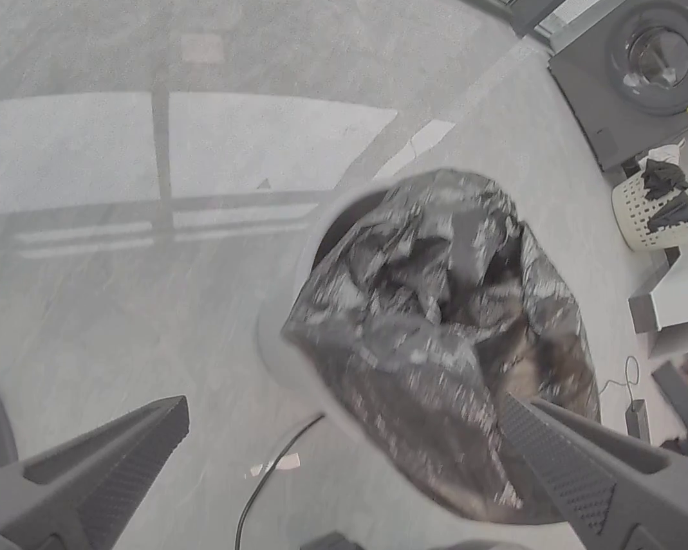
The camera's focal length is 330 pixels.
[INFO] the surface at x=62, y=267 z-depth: 34 cm
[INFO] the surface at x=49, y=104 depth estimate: 35 cm
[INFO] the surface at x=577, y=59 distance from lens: 111 cm
